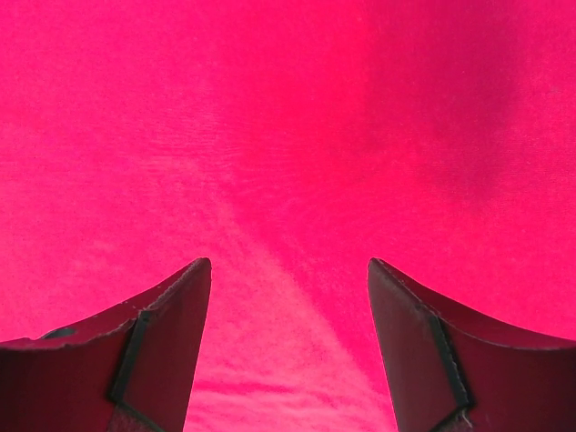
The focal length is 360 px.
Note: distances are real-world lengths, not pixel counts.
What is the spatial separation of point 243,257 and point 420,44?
14.9cm

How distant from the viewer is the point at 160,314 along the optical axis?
0.09 meters

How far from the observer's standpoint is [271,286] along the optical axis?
0.735 feet

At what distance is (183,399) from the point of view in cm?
11.2

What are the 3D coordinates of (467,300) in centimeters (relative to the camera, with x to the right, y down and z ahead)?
(9.6, 4.5, 18.8)

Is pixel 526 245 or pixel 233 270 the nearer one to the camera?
pixel 526 245

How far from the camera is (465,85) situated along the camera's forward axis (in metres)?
0.15

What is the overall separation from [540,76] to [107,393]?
0.598 ft

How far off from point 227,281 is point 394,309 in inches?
5.68

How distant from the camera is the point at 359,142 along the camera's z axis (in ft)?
0.58

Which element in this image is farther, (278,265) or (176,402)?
(278,265)

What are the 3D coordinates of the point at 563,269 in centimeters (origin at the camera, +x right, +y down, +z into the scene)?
(13.2, 2.6, 16.7)

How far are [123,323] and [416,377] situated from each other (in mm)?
74

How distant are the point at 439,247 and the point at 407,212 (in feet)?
0.08

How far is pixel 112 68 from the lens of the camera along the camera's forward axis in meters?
0.20

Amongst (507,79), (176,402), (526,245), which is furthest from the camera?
(526,245)

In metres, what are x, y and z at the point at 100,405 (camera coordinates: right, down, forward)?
(-0.035, 0.035, 0.065)

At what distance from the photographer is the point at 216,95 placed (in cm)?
19.0

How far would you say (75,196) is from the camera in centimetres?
24.7

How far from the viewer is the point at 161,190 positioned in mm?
223

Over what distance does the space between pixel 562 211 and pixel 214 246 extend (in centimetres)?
18.6

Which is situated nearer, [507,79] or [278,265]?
[507,79]

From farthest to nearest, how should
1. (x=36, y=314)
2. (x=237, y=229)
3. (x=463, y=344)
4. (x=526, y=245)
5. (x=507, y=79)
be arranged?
(x=36, y=314)
(x=237, y=229)
(x=526, y=245)
(x=507, y=79)
(x=463, y=344)
